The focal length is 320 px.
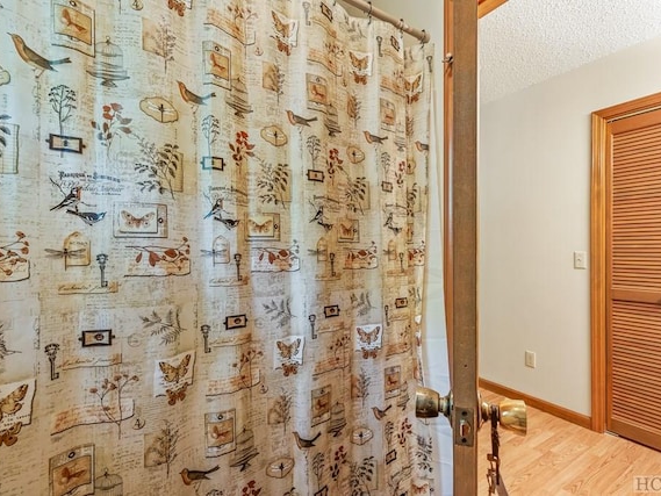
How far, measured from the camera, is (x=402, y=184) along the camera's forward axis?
1119 millimetres

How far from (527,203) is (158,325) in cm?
221

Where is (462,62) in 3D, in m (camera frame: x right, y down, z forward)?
(0.15, -0.21, 0.36)

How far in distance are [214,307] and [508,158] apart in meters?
2.20

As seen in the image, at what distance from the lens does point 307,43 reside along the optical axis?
0.92 meters

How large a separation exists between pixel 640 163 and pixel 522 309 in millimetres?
1032

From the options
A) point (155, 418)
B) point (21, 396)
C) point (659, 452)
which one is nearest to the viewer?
point (21, 396)

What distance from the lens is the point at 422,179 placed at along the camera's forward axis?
3.77ft

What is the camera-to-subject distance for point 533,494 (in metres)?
1.36

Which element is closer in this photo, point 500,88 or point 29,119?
point 29,119

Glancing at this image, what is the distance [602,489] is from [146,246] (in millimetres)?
2008

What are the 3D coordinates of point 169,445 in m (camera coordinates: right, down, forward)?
(-0.36, 0.44, 0.72)

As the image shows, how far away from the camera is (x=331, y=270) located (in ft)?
3.18

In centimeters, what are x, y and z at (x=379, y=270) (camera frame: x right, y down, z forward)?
(16, 7, 106)

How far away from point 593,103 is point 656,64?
281 millimetres

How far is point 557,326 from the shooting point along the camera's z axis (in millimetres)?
1932

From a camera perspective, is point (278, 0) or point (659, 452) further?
point (659, 452)

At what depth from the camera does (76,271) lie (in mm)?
645

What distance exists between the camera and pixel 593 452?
1.61 metres

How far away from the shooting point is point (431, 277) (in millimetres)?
1153

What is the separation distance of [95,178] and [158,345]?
372mm

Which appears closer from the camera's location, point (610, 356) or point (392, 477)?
point (392, 477)

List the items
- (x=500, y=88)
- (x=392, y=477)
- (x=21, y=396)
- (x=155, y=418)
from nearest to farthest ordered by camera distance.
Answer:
(x=21, y=396)
(x=155, y=418)
(x=392, y=477)
(x=500, y=88)
